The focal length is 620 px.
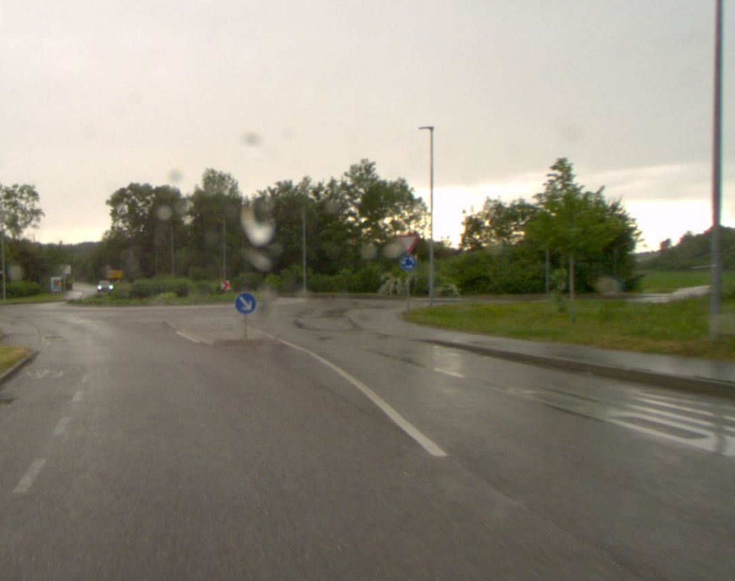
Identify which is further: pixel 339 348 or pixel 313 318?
pixel 313 318

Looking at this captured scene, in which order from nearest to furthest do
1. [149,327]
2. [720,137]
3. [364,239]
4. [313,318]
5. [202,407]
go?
[202,407], [720,137], [149,327], [313,318], [364,239]

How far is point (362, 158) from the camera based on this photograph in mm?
62234

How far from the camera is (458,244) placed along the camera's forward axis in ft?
223

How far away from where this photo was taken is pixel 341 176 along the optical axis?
61137 mm

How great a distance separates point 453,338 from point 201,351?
723 cm

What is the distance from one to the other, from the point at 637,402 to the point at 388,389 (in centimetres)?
305

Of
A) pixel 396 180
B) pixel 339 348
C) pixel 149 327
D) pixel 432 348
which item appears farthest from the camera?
pixel 396 180

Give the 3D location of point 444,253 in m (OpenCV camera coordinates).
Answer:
(6.48, -3.63, 67.62)

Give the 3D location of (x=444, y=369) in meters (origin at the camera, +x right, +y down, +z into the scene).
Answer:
(1.23, 1.46, 12.67)

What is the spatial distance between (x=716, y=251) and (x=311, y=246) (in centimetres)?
4823

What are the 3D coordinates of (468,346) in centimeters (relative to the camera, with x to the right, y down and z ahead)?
(211, 134, 1637)

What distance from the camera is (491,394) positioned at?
985 centimetres

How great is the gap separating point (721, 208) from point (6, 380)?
43.1ft

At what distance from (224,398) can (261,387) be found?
1020mm

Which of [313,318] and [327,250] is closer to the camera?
[313,318]

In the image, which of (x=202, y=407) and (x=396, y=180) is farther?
(x=396, y=180)

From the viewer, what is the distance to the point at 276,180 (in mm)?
67101

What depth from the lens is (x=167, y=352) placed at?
48.1 ft

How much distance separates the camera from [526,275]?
54.6 m

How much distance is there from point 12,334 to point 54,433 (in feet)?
49.3

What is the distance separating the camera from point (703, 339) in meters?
14.1

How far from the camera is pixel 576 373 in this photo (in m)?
12.6
